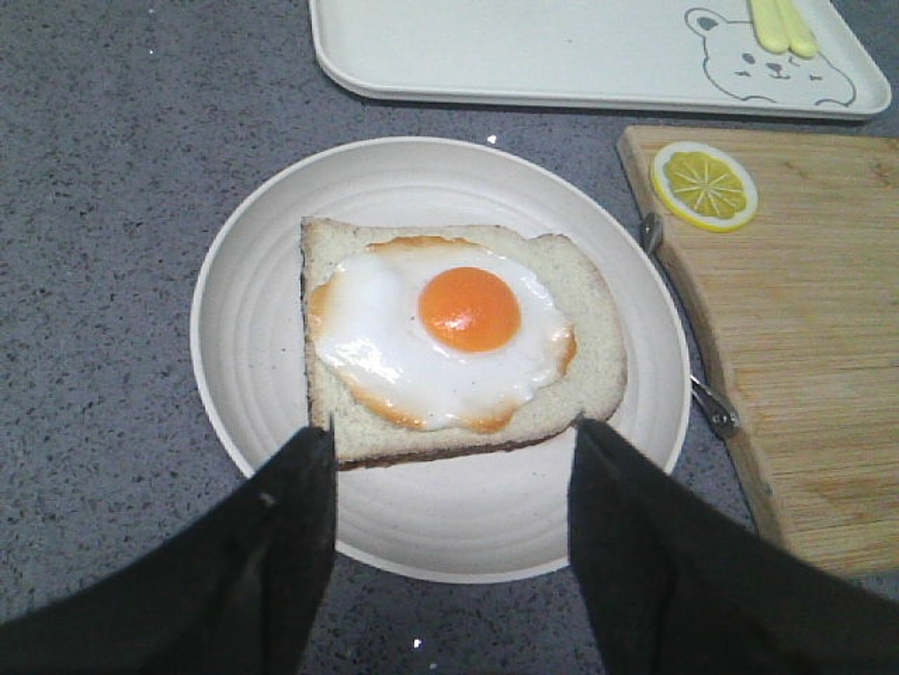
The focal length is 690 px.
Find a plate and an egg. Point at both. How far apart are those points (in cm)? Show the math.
Plate: at (482, 519), depth ≈ 25.4 cm
Egg: at (438, 329), depth ≈ 27.0 cm
Difference in the image plane ≈ 7.1 cm
Depth difference = 27.0 - 25.4 = 1.6 cm
Distance = √(difference in the image plane² + depth difference²) = √(7.1² + 1.6²) = 7.3 cm
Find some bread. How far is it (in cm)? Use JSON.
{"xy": [587, 390], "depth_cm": 28.0}
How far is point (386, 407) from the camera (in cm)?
25.1
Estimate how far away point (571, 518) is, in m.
0.117
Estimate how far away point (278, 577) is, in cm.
8.5
